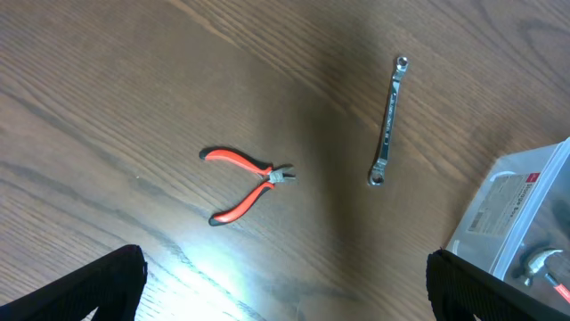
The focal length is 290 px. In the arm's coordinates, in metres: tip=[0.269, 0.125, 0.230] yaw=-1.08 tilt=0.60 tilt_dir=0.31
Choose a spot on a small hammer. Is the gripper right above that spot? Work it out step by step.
Small hammer: at (535, 263)
Going straight down, the gripper lands at: (259, 218)
Error right in the picture ≈ 0.338 m
Error up in the picture ≈ -0.053 m
Picture right, in the arm's axes = (cos(yaw), sin(yaw)) = (cos(-1.08), sin(-1.08)) = (0.471, -0.882)
Picture up, in the arm's axes = (-sin(yaw), cos(yaw)) = (0.882, 0.471)
Move = error right × picture right + error up × picture up = 0.338 × (0.471, -0.882) + (-0.053) × (0.882, 0.471) = (0.112, -0.323) m
Goal = tip + move = (0.269, 0.125) + (0.112, -0.323) = (0.381, -0.198) m
Length of the move = √(0.112² + (-0.323)²) = 0.342 m
Lined up (within 0.02 m)? 0.342 ≥ 0.02, so no
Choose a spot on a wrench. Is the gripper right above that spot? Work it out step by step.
Wrench: at (380, 161)
Going straight down, the gripper lands at: (259, 218)
Error right in the picture ≈ 0.142 m
Error up in the picture ≈ 0.067 m
Picture right, in the arm's axes = (cos(yaw), sin(yaw)) = (cos(-1.08), sin(-1.08)) = (0.471, -0.882)
Picture up, in the arm's axes = (-sin(yaw), cos(yaw)) = (0.882, 0.471)
Move = error right × picture right + error up × picture up = 0.142 × (0.471, -0.882) + 0.067 × (0.882, 0.471) = (0.126, -0.094) m
Goal = tip + move = (0.269, 0.125) + (0.126, -0.094) = (0.395, 0.031) m
Length of the move = √(0.126² + (-0.094)²) = 0.157 m
Lined up (within 0.02 m)? 0.157 ≥ 0.02, so no
